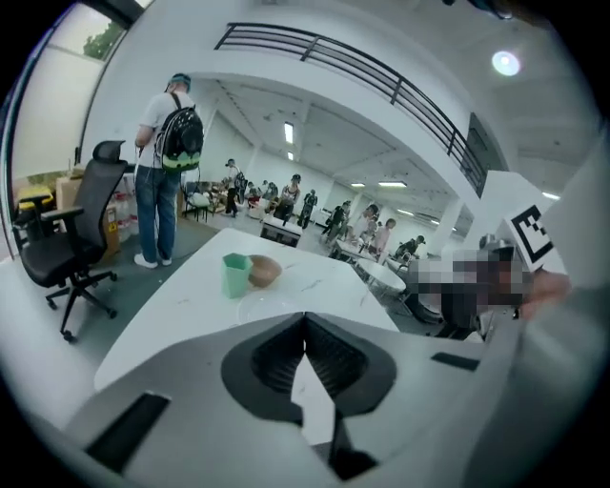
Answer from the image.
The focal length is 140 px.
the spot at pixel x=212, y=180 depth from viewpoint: 3.71 m.
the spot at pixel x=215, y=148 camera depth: 3.18 m.
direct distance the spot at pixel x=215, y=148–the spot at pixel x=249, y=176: 2.03 m.
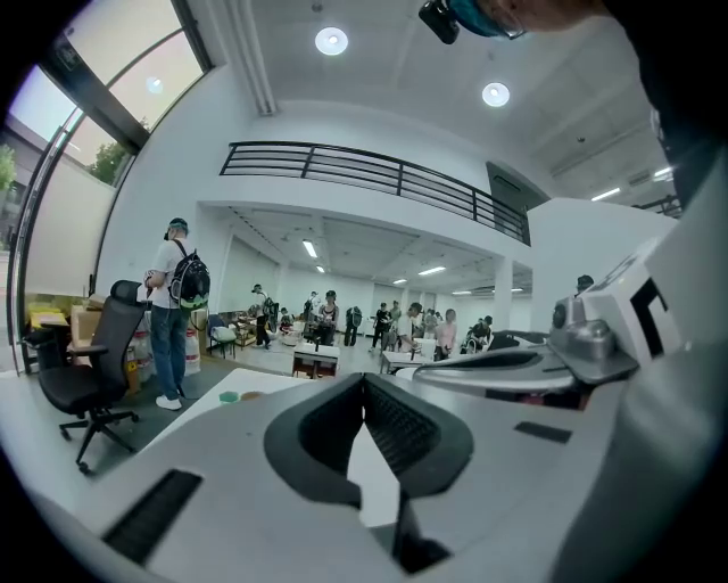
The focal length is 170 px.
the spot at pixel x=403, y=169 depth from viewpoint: 2.62 m.
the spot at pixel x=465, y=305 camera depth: 5.17 m.
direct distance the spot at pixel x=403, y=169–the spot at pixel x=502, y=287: 2.78 m.
